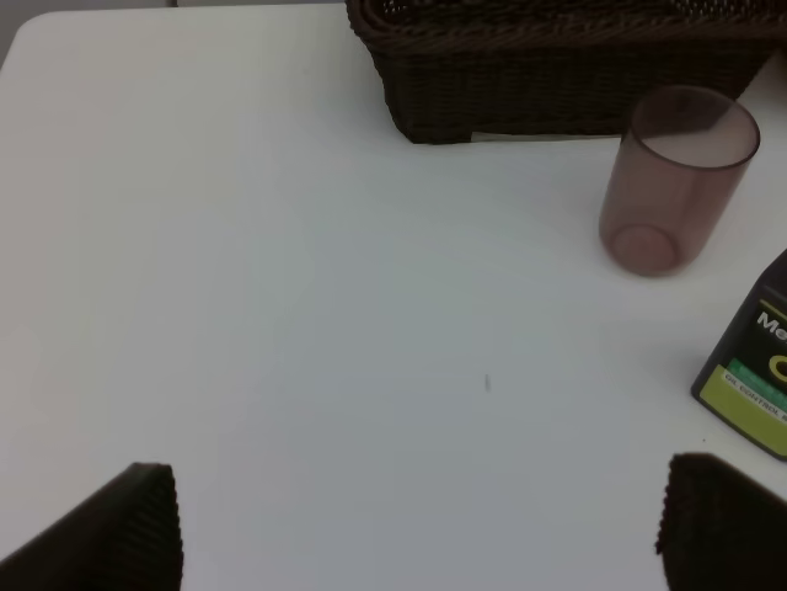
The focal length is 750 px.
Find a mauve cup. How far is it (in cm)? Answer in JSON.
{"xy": [690, 142], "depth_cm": 43.9}
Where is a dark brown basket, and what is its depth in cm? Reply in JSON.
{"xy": [465, 67], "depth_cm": 49.8}
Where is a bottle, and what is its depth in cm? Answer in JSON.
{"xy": [742, 381], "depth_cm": 38.1}
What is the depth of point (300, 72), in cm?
62.8
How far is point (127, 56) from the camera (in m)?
0.64
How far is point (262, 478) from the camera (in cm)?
39.1
